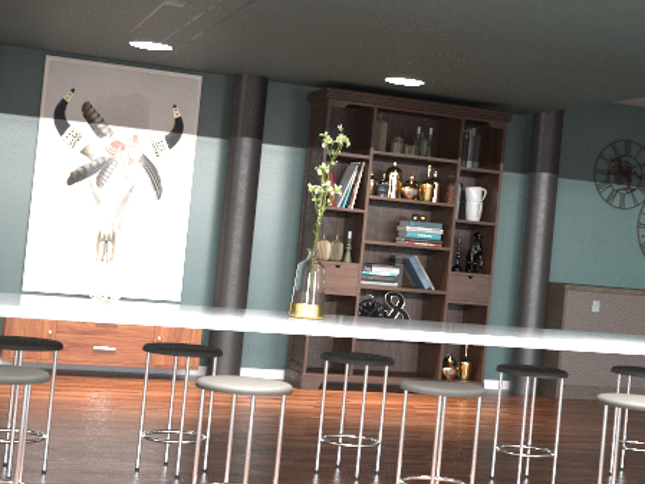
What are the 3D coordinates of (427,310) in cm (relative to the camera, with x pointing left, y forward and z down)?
(-74, 898, 49)

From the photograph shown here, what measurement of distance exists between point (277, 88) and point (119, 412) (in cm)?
288

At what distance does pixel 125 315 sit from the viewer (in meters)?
4.43

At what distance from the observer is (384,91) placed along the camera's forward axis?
8695 millimetres

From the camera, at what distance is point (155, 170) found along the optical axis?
8.58 metres

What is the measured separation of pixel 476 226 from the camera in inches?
357

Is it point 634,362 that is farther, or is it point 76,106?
point 634,362

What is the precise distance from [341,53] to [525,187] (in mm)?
2728

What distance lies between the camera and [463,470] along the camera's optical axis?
586cm

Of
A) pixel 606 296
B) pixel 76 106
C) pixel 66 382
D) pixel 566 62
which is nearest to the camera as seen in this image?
pixel 566 62

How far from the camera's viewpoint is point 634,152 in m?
9.60

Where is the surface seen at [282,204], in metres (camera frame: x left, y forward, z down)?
(0.27, 8.85, -0.26)

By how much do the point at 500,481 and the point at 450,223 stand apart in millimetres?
3288

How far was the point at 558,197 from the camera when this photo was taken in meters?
9.43

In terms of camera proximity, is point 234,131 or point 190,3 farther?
point 234,131

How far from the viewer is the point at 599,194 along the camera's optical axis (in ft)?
31.3

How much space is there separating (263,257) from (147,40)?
1990 millimetres

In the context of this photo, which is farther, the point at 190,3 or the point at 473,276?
the point at 473,276

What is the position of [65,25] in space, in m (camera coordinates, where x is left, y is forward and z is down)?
(1.39, 7.12, -1.19)

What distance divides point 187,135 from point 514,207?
2462 mm

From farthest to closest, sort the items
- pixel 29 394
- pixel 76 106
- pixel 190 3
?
pixel 76 106 → pixel 190 3 → pixel 29 394

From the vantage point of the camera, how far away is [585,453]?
6638 millimetres

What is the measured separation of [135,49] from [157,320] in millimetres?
3731
